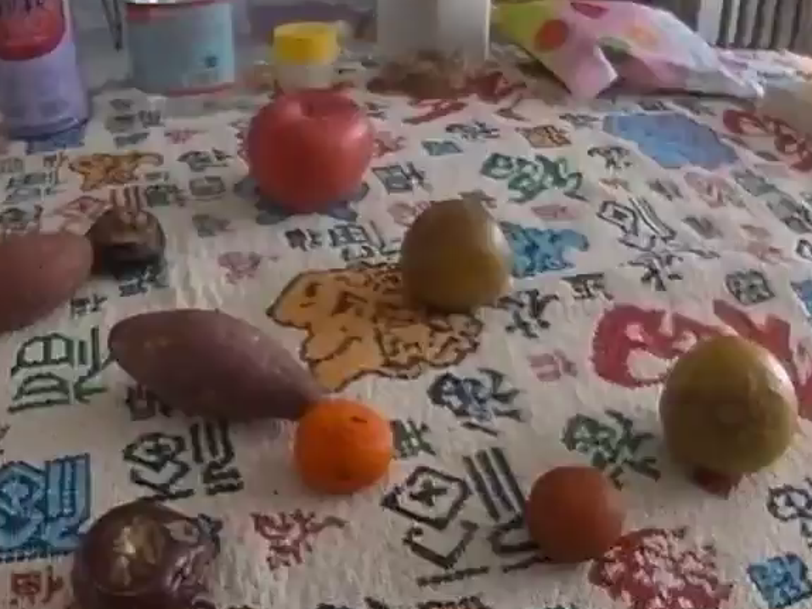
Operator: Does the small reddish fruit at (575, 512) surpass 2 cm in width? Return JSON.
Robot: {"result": true}
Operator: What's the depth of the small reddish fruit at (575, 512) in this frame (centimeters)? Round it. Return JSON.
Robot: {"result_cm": 26}
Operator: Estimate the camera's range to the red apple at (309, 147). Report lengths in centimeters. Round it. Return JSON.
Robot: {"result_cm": 42}
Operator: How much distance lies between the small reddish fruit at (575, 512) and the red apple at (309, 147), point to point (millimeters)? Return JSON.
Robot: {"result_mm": 249}
